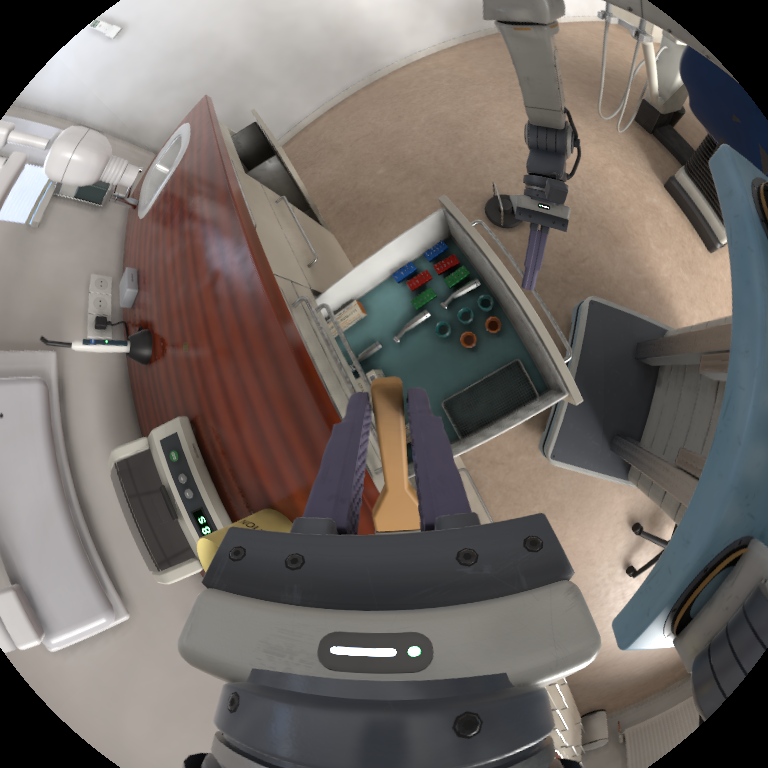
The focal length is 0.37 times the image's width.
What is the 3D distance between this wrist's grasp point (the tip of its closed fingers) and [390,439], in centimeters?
2.2

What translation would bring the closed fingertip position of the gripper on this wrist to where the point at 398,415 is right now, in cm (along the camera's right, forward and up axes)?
(0.5, -1.0, -0.7)

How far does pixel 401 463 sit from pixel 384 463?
0.011 m

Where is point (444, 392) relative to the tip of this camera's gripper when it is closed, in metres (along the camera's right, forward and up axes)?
(0.137, 0.470, -0.008)

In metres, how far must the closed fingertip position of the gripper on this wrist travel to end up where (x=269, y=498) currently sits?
0.275

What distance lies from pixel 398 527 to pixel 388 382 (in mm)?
124

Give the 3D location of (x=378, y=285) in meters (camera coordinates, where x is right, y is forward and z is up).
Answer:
(-0.014, 0.687, 0.252)

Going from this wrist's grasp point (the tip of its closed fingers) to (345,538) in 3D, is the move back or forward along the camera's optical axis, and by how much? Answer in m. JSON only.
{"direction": "back", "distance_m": 0.111}

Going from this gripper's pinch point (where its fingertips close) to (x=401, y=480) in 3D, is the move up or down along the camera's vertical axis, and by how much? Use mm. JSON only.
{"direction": "down", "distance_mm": 53}

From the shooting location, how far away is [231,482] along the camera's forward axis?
0.370 metres

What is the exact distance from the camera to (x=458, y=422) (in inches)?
24.74

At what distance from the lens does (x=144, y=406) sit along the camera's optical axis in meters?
0.499

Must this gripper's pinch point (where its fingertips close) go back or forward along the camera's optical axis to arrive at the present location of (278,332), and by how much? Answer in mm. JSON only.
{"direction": "forward", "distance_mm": 151}

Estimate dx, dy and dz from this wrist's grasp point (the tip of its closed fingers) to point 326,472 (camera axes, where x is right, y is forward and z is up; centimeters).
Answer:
(-2.4, -7.1, -2.1)

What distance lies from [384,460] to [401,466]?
12mm

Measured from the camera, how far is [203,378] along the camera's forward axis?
0.384 metres

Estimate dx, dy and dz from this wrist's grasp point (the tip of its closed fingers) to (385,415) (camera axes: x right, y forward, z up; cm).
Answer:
(-0.2, -1.0, -0.7)

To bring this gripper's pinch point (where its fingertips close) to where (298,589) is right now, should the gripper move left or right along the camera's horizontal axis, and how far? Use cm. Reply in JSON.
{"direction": "left", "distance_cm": 2.0}

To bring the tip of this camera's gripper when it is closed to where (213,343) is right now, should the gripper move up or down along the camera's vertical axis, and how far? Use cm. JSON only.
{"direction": "up", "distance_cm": 7.3}

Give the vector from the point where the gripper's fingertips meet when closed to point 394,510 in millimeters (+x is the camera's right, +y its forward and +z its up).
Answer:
(5, 24, -82)
